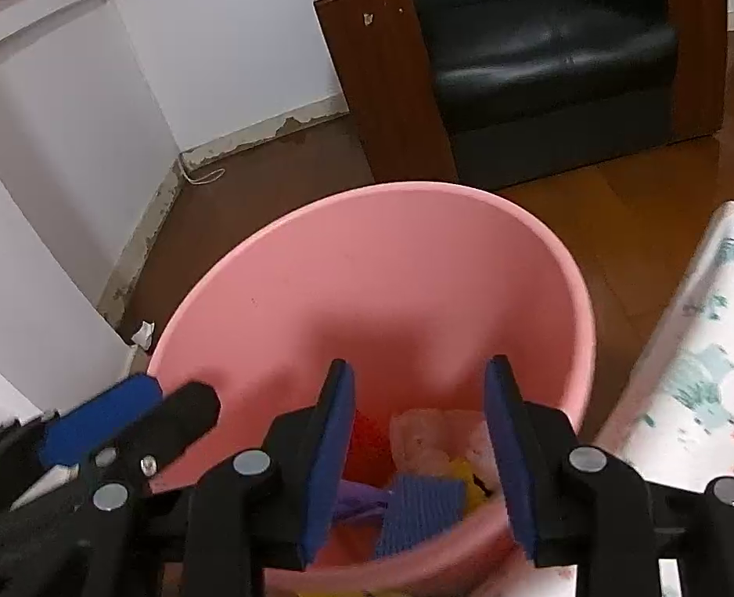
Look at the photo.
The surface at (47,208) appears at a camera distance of 41.3 in.
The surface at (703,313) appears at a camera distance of 7.3 in.
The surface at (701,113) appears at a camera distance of 34.9 in.
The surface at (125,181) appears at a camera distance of 54.5 in.
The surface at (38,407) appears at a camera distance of 27.4 in.
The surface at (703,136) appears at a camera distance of 37.6 in.
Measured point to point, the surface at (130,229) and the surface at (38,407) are 32.3 in apart.
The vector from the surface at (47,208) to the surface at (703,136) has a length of 67.5 in.
